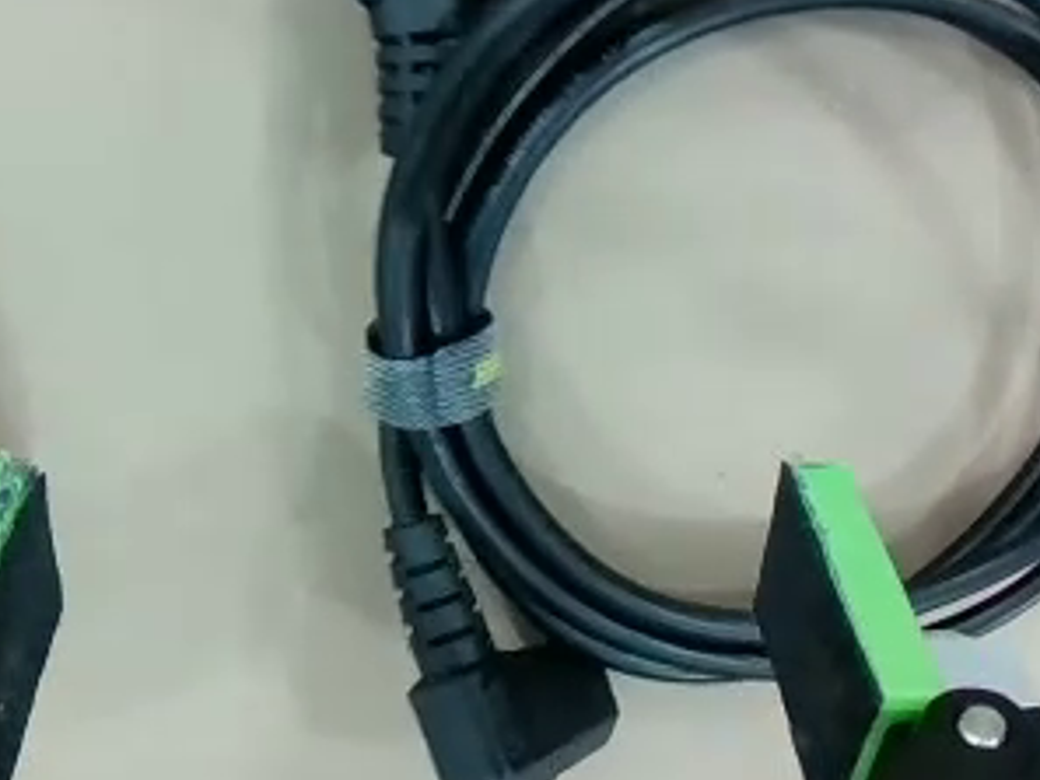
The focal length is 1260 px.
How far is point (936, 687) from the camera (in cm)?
10.2
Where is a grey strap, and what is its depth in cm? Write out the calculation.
Location: (439, 390)
Edge pixels: (365, 396), (499, 368)
Size in the image = √((499 - 365)² + (396 - 368)²) = 137 px
Physical size ≈ 2.1 cm
Distance = focal length × physical size / size in the image = 1260 × 2.1 / 137 = 19.3 cm
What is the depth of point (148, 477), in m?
0.219
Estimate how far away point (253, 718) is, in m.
0.233
